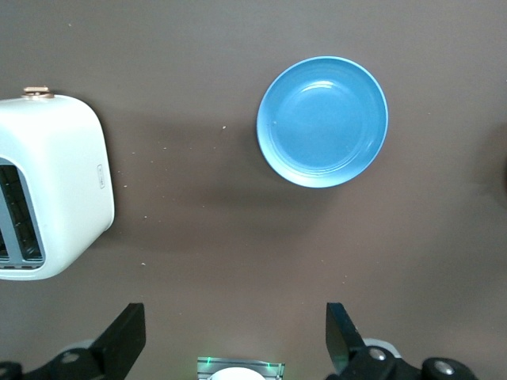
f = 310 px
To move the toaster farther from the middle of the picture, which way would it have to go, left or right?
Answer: Left.
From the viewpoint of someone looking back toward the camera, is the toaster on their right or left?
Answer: Right.
